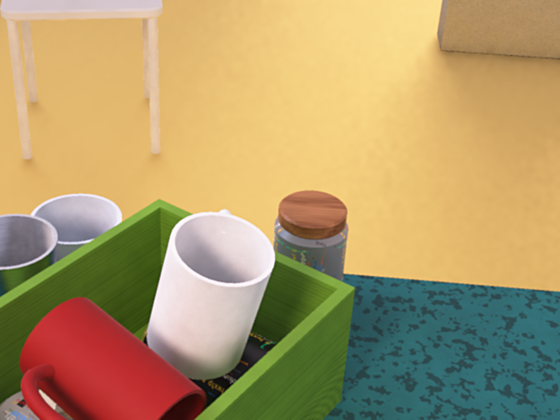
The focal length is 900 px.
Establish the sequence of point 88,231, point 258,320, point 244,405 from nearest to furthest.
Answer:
point 244,405 < point 258,320 < point 88,231

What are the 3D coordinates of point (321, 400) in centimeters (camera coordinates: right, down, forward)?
(3.3, 15.2, 72.0)

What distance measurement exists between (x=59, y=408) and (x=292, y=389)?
168mm

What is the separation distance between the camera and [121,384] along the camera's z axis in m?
0.563

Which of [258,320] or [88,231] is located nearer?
[258,320]

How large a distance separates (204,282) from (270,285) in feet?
0.499

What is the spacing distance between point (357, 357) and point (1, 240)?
330 mm

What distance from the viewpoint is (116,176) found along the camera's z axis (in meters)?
2.592

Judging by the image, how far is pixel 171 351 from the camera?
63.8 cm

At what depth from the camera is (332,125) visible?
2930 mm

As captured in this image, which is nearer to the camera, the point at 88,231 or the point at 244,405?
the point at 244,405

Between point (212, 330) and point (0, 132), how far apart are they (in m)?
2.334

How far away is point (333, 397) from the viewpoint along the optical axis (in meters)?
0.742

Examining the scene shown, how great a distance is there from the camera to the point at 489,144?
287.6 cm

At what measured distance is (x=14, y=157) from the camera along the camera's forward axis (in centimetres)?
265.3

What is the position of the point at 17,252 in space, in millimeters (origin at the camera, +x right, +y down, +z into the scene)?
(-230, 37, 781)

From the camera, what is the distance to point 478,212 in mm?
2532

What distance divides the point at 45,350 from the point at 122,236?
17.6 centimetres

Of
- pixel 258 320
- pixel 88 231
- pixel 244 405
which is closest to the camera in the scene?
pixel 244 405

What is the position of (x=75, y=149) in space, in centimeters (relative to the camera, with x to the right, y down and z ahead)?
(-62.0, -18.3, 270.9)

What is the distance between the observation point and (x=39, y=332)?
0.588 m

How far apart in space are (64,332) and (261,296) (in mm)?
135
